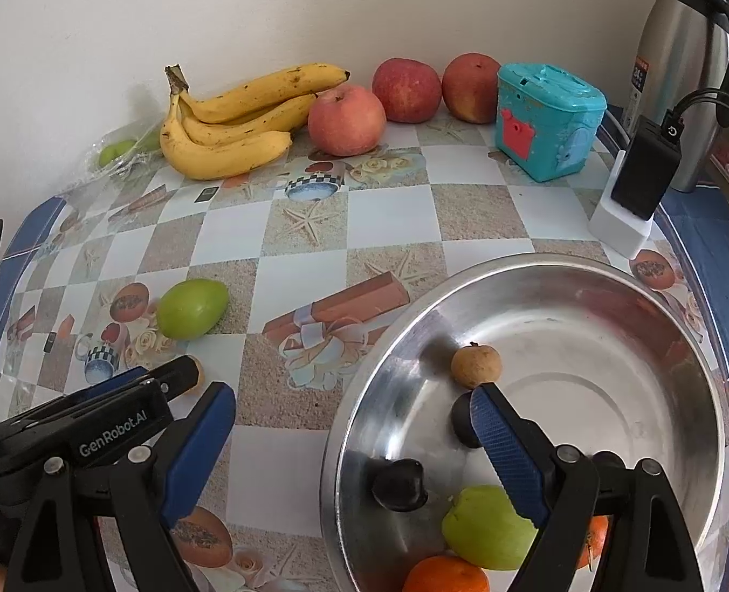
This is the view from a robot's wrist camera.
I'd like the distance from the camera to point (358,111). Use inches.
approximately 9.9 inches
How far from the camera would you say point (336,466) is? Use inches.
approximately 5.1 inches
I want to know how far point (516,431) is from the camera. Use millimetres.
approximately 81 millimetres
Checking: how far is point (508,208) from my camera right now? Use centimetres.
approximately 23.5 centimetres
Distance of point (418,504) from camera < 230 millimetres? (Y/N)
Y
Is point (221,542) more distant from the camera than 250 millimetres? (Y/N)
N
